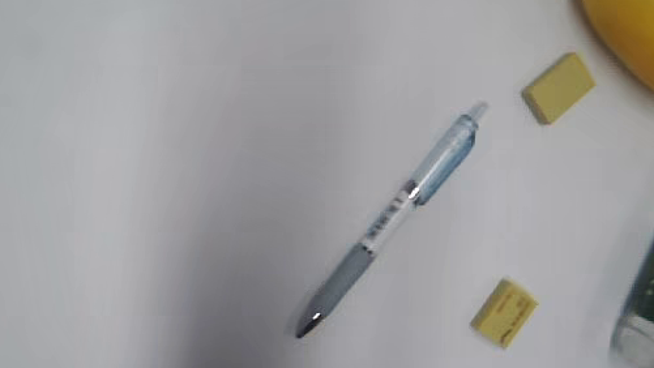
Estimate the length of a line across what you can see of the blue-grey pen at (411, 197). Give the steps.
Physical size ≈ 14.8 cm
Endpoints: (296, 334), (487, 107)
Apparent size = √((487 - 296)² + (334 - 107)²) = 297 px
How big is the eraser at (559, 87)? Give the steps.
Physical size ≈ 3.3 cm
Endpoints: (532, 111), (584, 66)
Apparent size = √((584 - 532)² + (111 - 66)²) = 69 px
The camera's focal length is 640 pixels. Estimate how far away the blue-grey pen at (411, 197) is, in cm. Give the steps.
Distance = focal length · physical size / apparent size = 640 · 14.8 / 297 = 31.9 cm
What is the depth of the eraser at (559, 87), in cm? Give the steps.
Distance = focal length · physical size / apparent size = 640 · 3.3 / 69 = 30.6 cm
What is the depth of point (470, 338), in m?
0.352
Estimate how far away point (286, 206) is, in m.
0.307
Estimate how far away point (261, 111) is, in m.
0.295
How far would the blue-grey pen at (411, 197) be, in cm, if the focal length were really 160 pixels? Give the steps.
Distance = focal length · physical size / apparent size = 160 · 14.8 / 297 = 8.0 cm
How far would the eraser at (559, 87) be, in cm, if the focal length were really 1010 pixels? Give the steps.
Distance = focal length · physical size / apparent size = 1010 · 3.3 / 69 = 48.3 cm
